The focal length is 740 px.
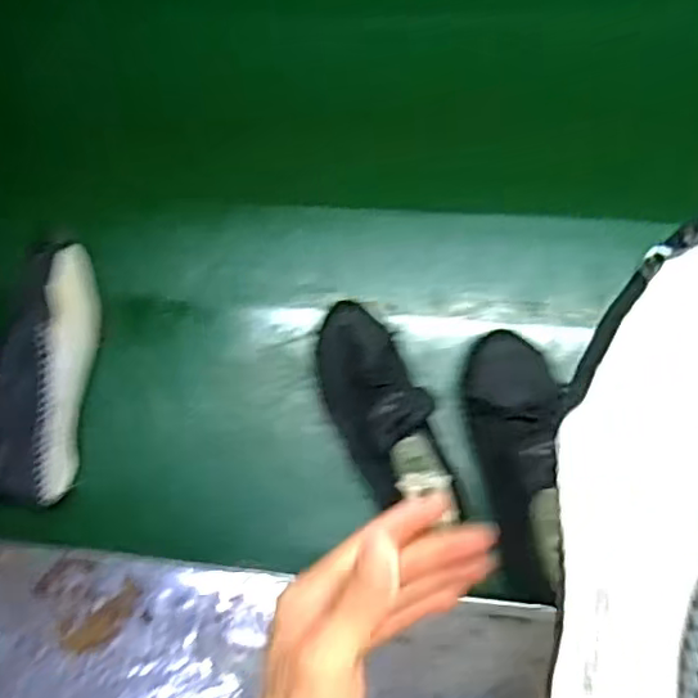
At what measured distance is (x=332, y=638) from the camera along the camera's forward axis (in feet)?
0.997

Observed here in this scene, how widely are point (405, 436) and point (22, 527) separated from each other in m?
0.416

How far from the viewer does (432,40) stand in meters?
0.737

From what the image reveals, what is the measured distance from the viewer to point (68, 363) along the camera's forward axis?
2.394ft

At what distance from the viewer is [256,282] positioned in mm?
801

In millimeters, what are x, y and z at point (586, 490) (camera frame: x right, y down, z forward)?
(99, 63, 313)

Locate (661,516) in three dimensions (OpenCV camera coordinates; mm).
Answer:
(120, 68, 287)

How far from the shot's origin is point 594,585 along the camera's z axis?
30.4 cm

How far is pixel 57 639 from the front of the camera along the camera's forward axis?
69.6cm

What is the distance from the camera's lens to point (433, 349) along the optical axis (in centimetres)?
76.5

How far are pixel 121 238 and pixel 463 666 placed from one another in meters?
0.578

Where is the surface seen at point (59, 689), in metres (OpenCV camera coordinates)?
(-0.301, 0.353, 0.685)

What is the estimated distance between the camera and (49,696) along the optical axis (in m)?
0.684

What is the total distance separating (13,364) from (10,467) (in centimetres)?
10.0

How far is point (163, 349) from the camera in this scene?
77.7 centimetres
